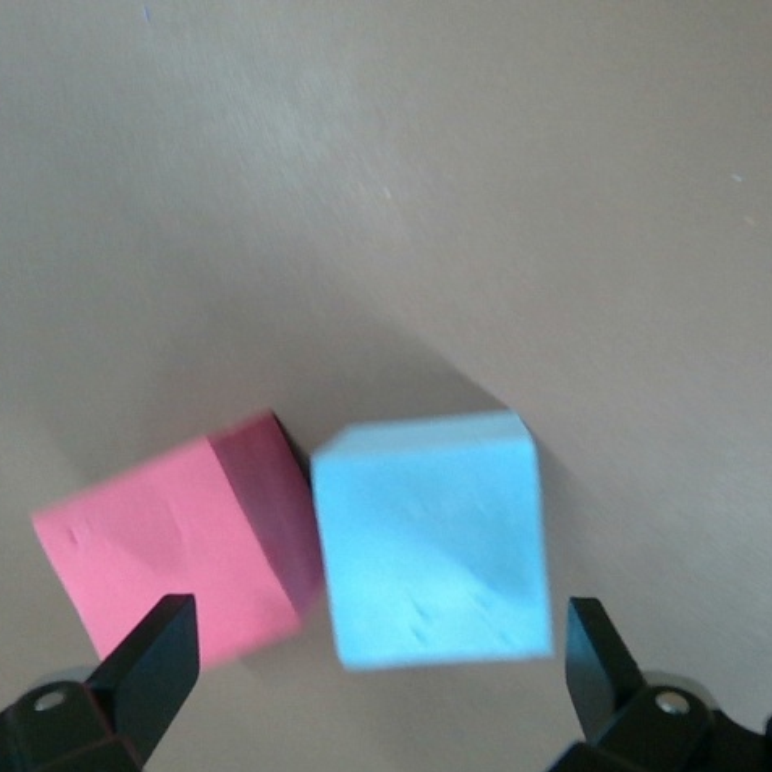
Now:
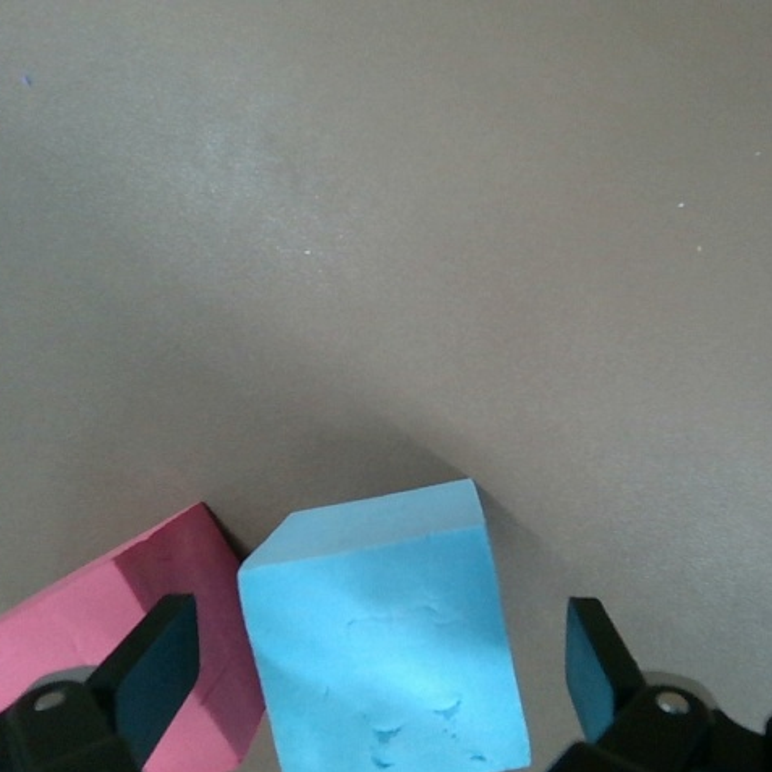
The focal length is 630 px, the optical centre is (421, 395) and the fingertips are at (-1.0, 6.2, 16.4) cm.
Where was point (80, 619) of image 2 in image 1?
[179, 490]
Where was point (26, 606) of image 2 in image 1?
[131, 475]
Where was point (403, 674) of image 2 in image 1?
[448, 563]
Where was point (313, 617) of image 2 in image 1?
[373, 507]
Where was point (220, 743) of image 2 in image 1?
[286, 606]
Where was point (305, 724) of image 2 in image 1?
[358, 596]
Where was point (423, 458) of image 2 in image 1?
[472, 389]
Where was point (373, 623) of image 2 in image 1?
[425, 518]
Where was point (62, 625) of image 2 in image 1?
[163, 495]
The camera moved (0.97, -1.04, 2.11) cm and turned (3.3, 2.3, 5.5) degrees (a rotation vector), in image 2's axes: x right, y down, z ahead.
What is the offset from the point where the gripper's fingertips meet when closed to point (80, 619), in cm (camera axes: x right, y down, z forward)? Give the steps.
Match in image 1: (179, 490)
Lens distortion: small
Corrected for the turn = (179, 490) rotated by (-3.3, -2.3, -5.5) degrees = (159, 554)
Shift in x = 159 − 80 = 79 px
Pixels from centre = 159 − 421 = -262 px
Depth = (focal length × move right − pixels from centre × move ahead) / shift = (630 × 0.97 − (-262) × 2.11) / 79 = (611.1 − (-552.82)) / 79 = 1163.92 / 79 = 14.7 cm
Right of the camera ≈ -8.1 cm
Down from the camera ≈ 5.3 cm
From the fingertips = (right, down, depth) − fingertips = (-8.1, 5.3, 14.7) − (-1.0, 6.2, 16.4) = (-7.1, -0.9, -1.7) cm
Between the fingers? no
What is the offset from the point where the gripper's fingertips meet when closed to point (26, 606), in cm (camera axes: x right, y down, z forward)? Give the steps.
Match in image 1: (131, 475)
Lens distortion: small
Corrected for the turn = (131, 475) rotated by (-3.3, -2.3, -5.5) degrees = (108, 544)
Shift in x = 108 − 26 = 82 px
Pixels from centre = 108 − 421 = -313 px
Depth = (focal length × move right − pixels from centre × move ahead) / shift = (630 × 0.97 − (-313) × 2.11) / 82 = (611.1 − (-660.43)) / 82 = 1271.53 / 82 = 15.5 cm
Right of the camera = (x − centre x) × depth / focal length = (26 − 421) × 15.5 / 630 = -9.7 cm
Down from the camera = (y − centre y) × depth / focal length = (606 − 395) × 15.5 / 630 = 5.2 cm
From the fingertips = (right, down, depth) − fingertips = (-9.7, 5.2, 15.5) − (-1.0, 6.2, 16.4) = (-8.7, -1.0, -0.9) cm
Between the fingers? no
